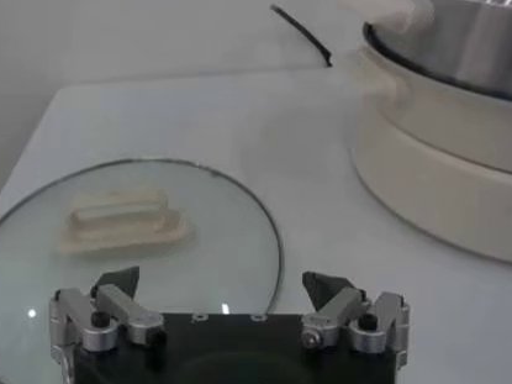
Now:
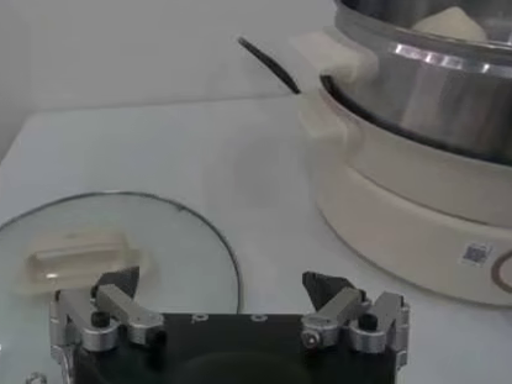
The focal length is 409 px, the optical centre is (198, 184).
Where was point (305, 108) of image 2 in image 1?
[349, 66]
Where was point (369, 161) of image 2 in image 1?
[417, 117]
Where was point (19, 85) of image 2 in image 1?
[49, 58]
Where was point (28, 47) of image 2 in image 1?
[59, 18]
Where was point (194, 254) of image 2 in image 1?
[232, 218]
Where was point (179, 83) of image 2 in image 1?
[209, 54]
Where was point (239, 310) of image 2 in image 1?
[280, 276]
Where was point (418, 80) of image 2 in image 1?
[478, 25]
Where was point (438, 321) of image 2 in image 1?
[488, 284]
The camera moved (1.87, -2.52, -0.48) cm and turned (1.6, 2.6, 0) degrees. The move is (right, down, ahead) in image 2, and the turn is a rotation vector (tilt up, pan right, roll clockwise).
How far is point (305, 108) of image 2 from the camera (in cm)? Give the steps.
Same point in image 1: (349, 66)
Lens distortion: small
Without the rotation = (349, 66) rotated by (-1.6, -2.6, 0) degrees = (327, 80)
Disparity in y = 80 - 108 = -28 px
Pixels from centre = 80 - 184 = -104 px
Depth = (focal length × move down - pixels from centre × move ahead) / disparity = (409 × (-2.52) - (-104) × (-0.48)) / (-28) = (-1030.68 - 49.92) / (-28) = -1080.6 / (-28) = 38.6 cm
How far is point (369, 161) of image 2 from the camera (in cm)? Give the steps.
Same point in image 1: (417, 117)
Lens distortion: small
Without the rotation = (417, 117) rotated by (-1.6, -2.6, 0) degrees = (393, 130)
Disparity in y = 130 - 161 = -31 px
Pixels from centre = 130 - 184 = -54 px
Depth = (focal length × move down - pixels from centre × move ahead) / disparity = (409 × (-2.52) - (-54) × (-0.48)) / (-31) = (-1030.68 - 25.92) / (-31) = -1056.6 / (-31) = 34.1 cm
